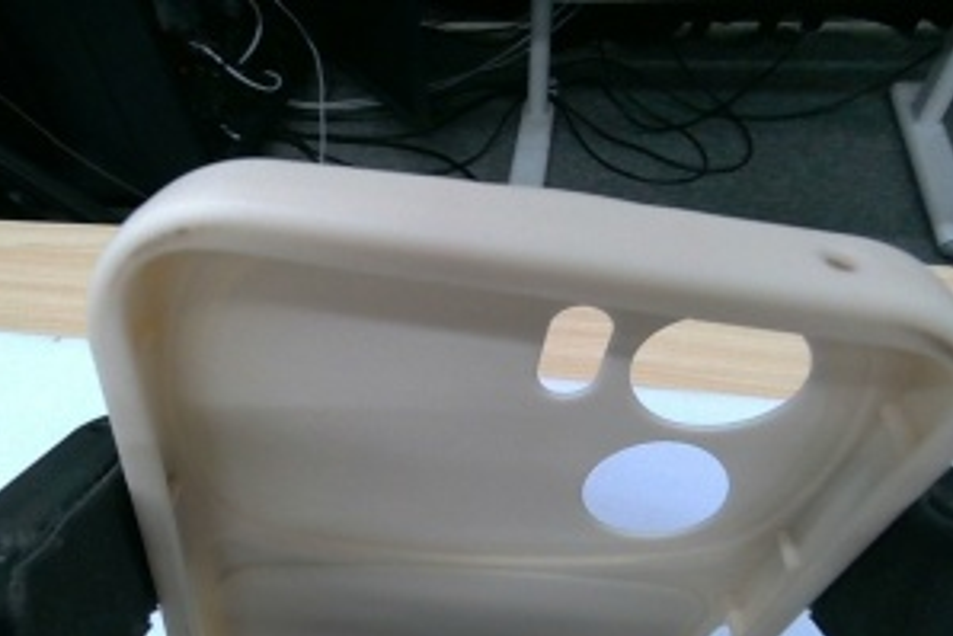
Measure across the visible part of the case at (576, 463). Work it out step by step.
Actual size ≈ 8.1 cm
Edge pixels: (123, 463), (948, 463)
Size in pixels = 948 - 123 = 825 px
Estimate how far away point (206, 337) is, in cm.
7.0
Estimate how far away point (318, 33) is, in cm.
139.0
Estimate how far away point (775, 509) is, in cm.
7.8
